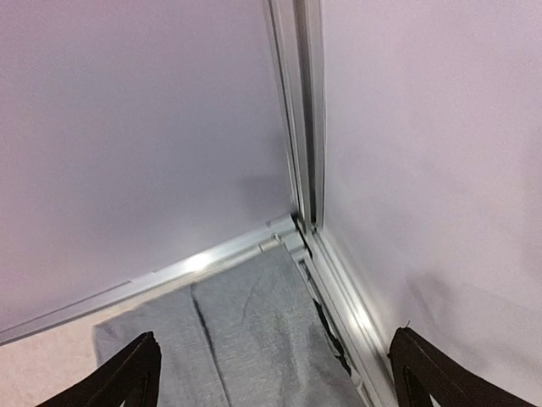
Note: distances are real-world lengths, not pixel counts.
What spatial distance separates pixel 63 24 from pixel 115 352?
0.319 m

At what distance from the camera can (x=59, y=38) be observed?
125 millimetres

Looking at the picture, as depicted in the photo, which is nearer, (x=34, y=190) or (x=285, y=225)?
(x=34, y=190)

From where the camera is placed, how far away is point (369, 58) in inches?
5.99

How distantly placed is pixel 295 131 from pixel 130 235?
21.8 cm

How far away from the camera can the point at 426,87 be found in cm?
12.2

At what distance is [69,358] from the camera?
13.37 inches

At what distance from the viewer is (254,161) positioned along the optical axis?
0.989 ft

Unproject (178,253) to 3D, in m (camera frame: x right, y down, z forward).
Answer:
(-0.130, 0.071, 0.383)

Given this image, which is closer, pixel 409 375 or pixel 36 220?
pixel 409 375

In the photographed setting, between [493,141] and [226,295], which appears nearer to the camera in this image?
[493,141]

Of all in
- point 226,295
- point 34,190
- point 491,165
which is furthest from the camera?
point 226,295

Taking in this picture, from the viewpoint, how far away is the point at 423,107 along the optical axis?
0.131 m

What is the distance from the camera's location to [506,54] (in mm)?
72

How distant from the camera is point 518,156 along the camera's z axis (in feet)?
0.287

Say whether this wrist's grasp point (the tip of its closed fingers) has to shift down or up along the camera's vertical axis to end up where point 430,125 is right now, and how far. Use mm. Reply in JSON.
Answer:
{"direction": "up", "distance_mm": 93}

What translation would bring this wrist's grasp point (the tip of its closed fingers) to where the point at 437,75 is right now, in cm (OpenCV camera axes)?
(7.6, -11.2, 1.8)

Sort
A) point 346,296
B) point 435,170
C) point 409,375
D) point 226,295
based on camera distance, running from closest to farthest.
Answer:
point 409,375 → point 435,170 → point 226,295 → point 346,296

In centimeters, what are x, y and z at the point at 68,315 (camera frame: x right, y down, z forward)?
(-34.3, 19.0, 37.6)

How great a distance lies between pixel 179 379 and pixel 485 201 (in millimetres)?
300

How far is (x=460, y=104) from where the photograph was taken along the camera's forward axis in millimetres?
107

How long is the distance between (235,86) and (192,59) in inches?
1.76

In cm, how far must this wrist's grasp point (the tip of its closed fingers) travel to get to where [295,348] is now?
21.0

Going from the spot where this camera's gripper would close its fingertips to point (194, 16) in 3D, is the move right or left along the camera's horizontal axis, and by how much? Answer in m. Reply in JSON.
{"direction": "left", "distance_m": 0.052}

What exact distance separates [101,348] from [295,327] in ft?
0.761

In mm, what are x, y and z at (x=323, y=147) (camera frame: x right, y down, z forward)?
(50, -54, 280)

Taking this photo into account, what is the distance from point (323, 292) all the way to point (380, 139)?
0.814 ft
